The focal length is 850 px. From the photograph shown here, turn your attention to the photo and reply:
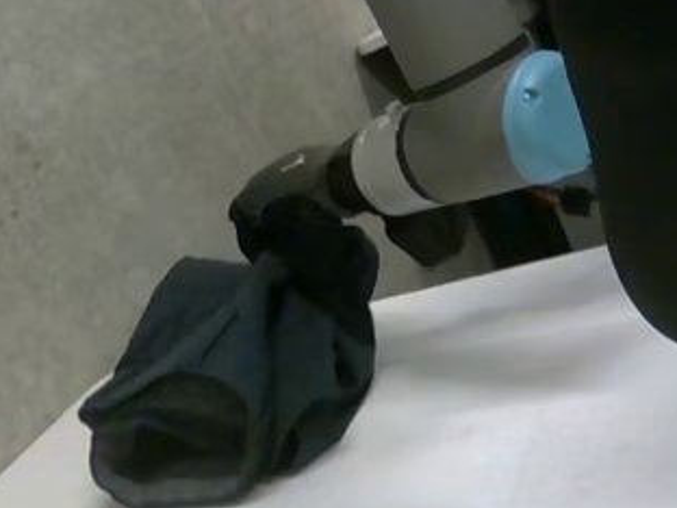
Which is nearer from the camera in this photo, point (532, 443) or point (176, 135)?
point (532, 443)

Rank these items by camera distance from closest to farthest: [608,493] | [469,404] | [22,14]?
[608,493] < [469,404] < [22,14]

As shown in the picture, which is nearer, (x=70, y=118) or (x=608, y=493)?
(x=608, y=493)

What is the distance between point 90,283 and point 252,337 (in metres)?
0.460

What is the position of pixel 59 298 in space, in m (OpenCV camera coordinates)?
(-0.312, 0.050, 0.923)

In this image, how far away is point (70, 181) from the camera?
97.9 centimetres

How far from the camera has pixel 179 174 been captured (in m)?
1.162

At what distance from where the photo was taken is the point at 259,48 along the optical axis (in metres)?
1.427

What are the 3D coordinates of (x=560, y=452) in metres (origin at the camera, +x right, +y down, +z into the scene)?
(0.114, 0.104, 0.469)

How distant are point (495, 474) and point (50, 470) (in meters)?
0.447

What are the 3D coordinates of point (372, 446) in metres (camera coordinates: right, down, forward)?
(0.020, 0.122, 0.551)

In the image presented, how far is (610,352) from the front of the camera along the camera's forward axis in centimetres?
54.1

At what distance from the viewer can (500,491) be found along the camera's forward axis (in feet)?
1.502

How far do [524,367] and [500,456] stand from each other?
0.310 feet

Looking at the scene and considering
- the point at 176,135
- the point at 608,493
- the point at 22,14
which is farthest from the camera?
the point at 176,135

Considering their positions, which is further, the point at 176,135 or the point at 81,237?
the point at 176,135

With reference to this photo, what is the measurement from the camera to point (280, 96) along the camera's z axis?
1447mm

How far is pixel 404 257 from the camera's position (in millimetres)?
1697

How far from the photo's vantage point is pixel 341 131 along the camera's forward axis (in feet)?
5.271

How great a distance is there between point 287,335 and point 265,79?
35.60 inches

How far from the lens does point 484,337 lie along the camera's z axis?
626 millimetres

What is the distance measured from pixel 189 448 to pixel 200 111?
2.406 feet
